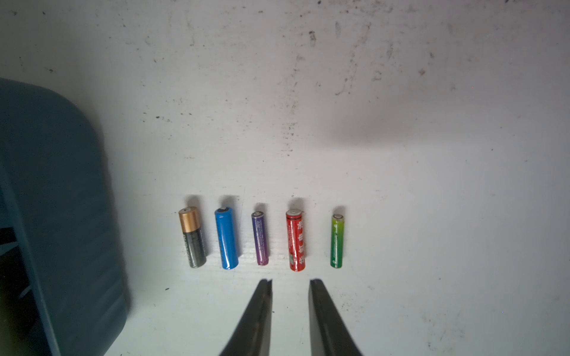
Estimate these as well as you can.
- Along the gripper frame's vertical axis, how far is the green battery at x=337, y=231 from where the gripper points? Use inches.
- Down 0.8 in
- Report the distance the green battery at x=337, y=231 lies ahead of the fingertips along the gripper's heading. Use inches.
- 2.5 in
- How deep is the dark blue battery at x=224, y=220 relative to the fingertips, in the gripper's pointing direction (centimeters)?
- 6.6 cm
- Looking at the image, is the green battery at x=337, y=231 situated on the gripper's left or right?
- Right
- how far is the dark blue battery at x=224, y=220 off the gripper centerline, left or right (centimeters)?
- Left 4.9 cm
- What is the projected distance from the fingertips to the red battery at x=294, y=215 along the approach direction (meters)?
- 0.065 m
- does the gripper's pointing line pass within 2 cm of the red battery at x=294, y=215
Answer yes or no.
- Yes
